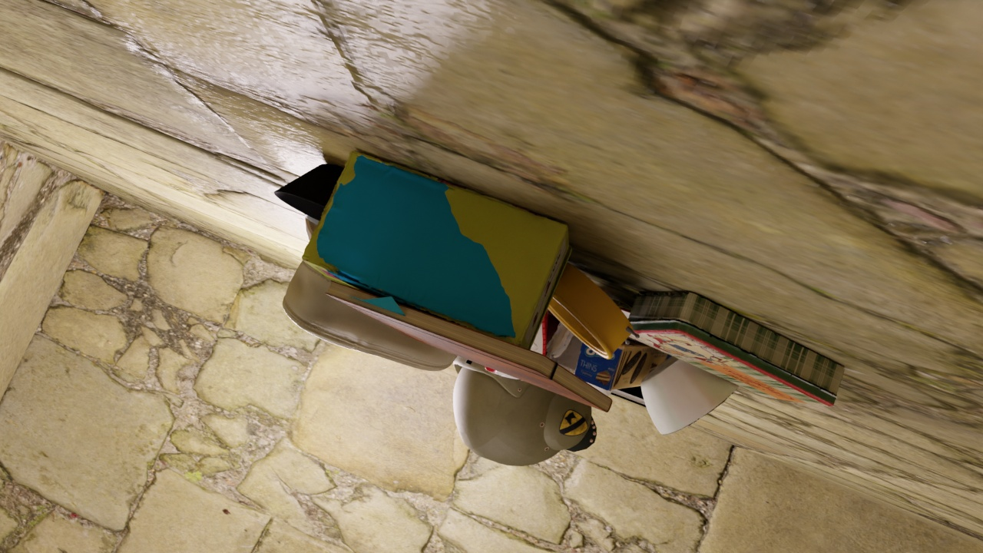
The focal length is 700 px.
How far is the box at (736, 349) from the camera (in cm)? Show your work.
Edges: (633, 301), (838, 391)
True span: about 23.3 cm
Span in the image = sqrt((838 - 633)^2 + (391 - 301)^2) = 224 px
Distance from the camera = focal length * true span / span in the image = 700 * 23.3 / 224 = 72.8 cm
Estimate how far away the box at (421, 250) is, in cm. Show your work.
Edges: (326, 207), (554, 289)
True span: about 22.4 cm
Span in the image = sqrt((554 - 326)^2 + (289 - 207)^2) = 242 px
Distance from the camera = focal length * true span / span in the image = 700 * 22.4 / 242 = 64.8 cm
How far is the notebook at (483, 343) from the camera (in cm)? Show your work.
Edges: (327, 291), (609, 398)
True span: about 27.5 cm
Span in the image = sqrt((609 - 327)^2 + (398 - 291)^2) = 302 px
Distance from the camera = focal length * true span / span in the image = 700 * 27.5 / 302 = 63.7 cm
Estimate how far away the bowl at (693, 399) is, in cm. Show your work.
Edges: (660, 434), (728, 381)
True span: about 10.3 cm
Span in the image = sqrt((728 - 660)^2 + (434 - 381)^2) = 86 px
Distance from the camera = focal length * true span / span in the image = 700 * 10.3 / 86 = 83.8 cm
